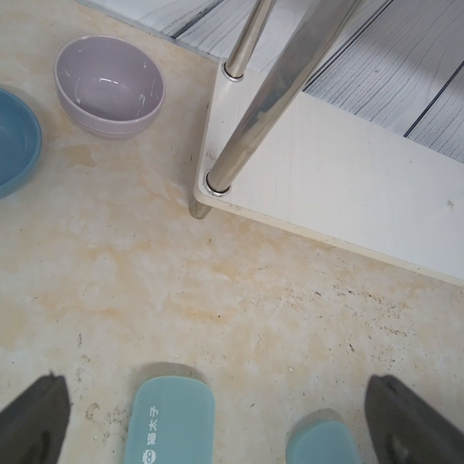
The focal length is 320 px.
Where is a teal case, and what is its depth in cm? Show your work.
Pixel: (172, 421)
Opposite edges: (129, 423), (213, 427)
Apparent span = √((213 - 129)² + (427 - 423)²) = 84 px
Physical span ≈ 7.3 cm
Depth = focal length × physical span / apparent span = 320 × 7.3 / 84 = 27.8 cm
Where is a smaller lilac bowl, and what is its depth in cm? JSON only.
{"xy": [107, 77], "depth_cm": 38.1}
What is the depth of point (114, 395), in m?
0.283
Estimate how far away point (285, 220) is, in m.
0.344
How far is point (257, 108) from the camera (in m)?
0.240
